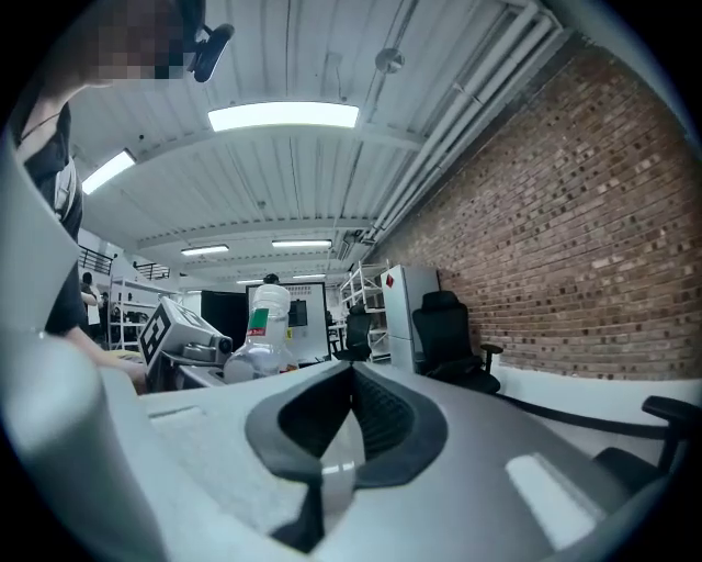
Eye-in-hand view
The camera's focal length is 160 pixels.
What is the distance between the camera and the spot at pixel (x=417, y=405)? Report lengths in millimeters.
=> 59
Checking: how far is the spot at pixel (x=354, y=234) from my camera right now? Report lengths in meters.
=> 3.77
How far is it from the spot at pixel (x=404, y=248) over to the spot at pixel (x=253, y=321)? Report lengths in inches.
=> 113
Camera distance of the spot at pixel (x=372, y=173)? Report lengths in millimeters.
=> 2112
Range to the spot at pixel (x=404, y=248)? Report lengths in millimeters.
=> 2766
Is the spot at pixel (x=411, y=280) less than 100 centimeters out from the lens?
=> no
